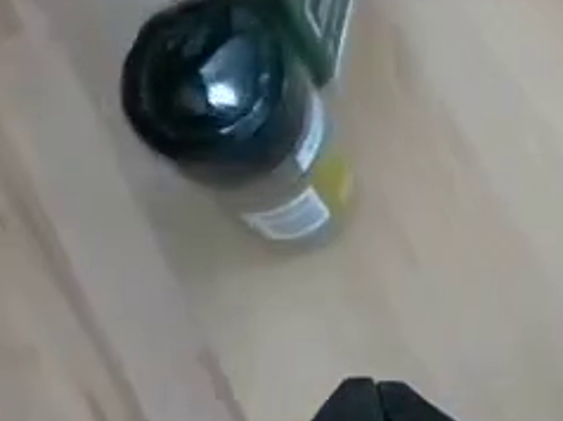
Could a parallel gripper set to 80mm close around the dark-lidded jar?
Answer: yes
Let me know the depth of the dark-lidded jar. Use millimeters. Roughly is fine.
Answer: It's roughly 184mm from the lens.
